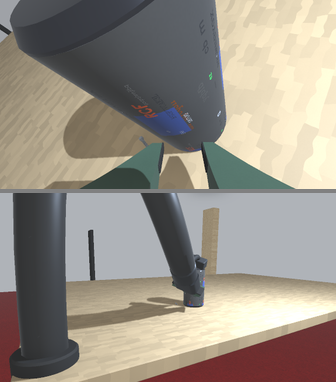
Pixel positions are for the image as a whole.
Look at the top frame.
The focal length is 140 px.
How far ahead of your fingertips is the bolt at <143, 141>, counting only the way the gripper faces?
Approx. 4.8 cm
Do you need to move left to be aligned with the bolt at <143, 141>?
Yes
